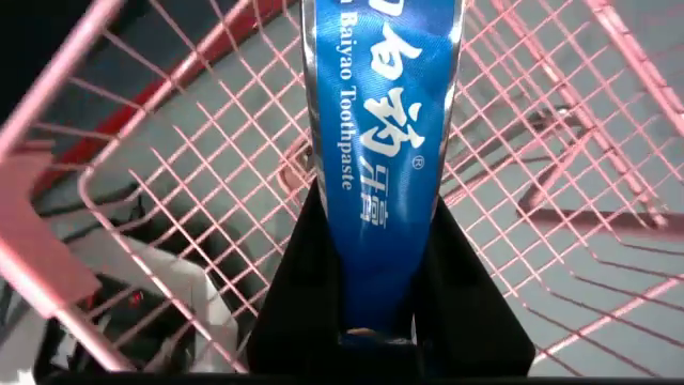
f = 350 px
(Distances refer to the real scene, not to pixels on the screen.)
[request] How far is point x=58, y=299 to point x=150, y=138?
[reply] About 83.3 centimeters.
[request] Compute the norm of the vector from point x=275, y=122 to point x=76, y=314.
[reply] roughly 72.7 centimeters
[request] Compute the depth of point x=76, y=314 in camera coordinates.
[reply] Roughly 19.0 centimeters.
